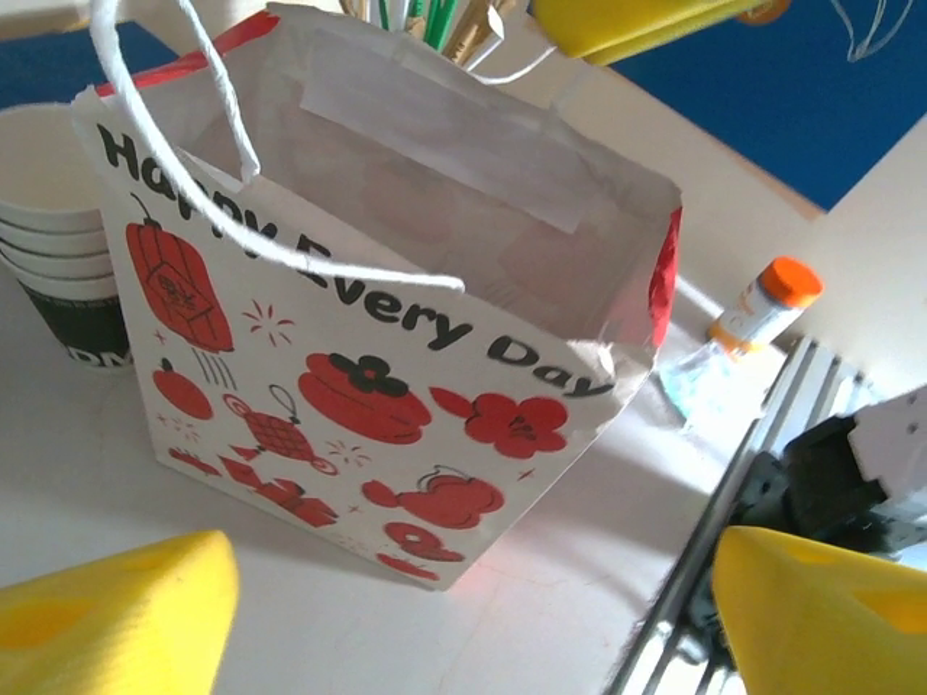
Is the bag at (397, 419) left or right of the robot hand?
left
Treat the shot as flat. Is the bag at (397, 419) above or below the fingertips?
above
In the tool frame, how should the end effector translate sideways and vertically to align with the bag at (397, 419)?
3.0 cm left, 5.5 cm down
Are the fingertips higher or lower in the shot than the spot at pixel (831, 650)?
higher
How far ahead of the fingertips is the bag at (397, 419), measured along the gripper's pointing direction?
12.7 cm
